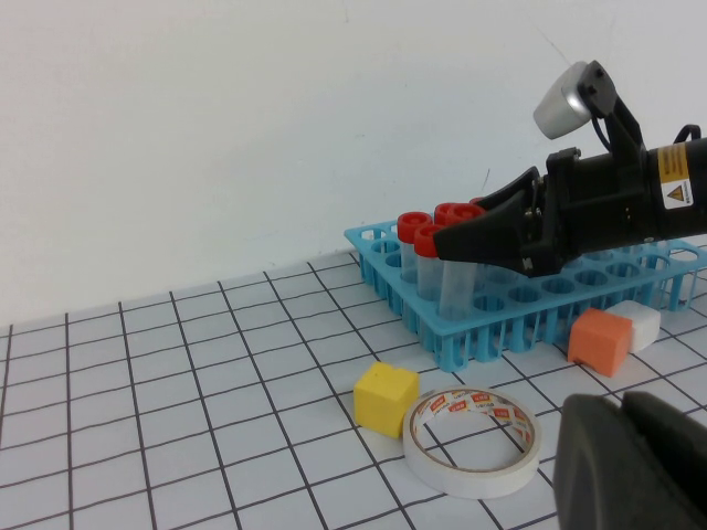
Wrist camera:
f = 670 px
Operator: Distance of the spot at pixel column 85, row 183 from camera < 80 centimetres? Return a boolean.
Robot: True
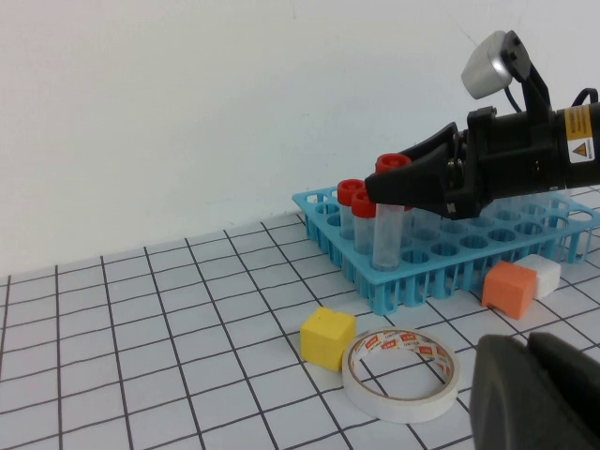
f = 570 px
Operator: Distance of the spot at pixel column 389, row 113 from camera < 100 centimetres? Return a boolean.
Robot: True
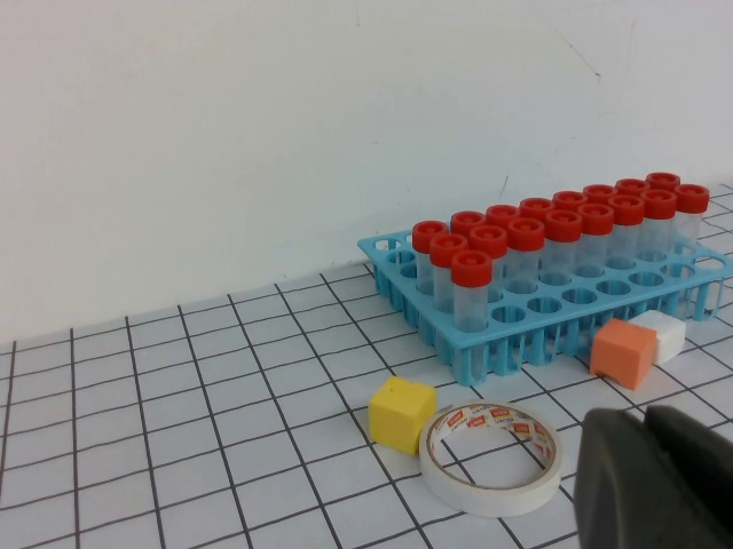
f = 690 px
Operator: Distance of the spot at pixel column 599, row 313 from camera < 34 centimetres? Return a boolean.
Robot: False
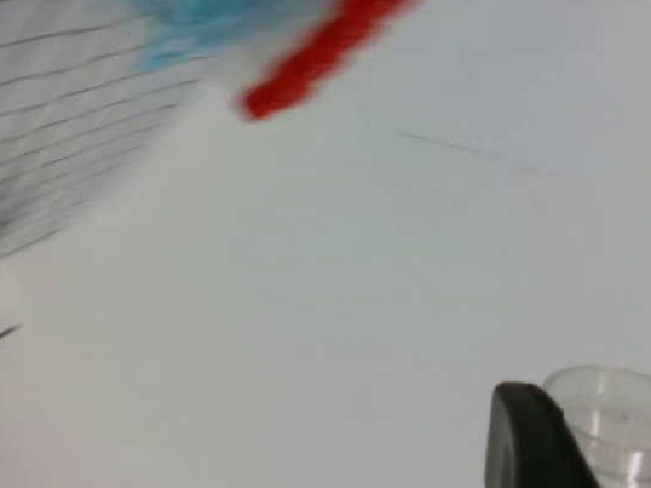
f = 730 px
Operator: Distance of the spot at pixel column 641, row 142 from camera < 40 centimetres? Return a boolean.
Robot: False
